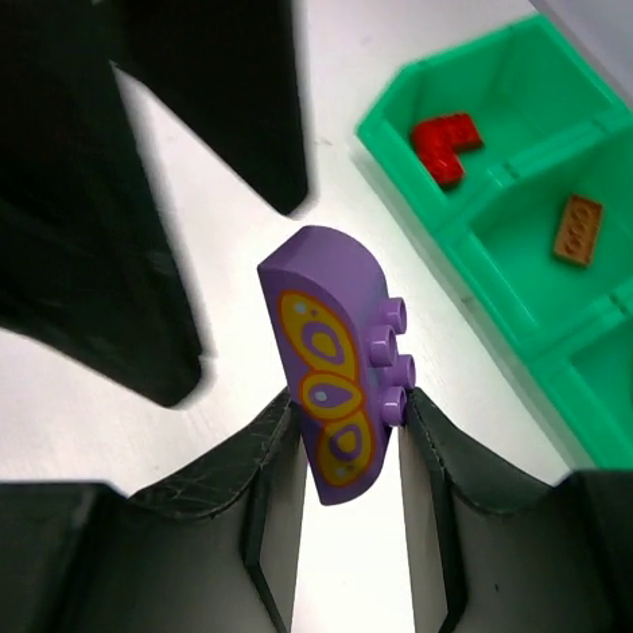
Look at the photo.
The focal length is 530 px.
true width of the purple plastic brick - 26 mm
lens-to-purple plastic brick distance - 109 mm
the purple plastic brick real-world length - 60 mm
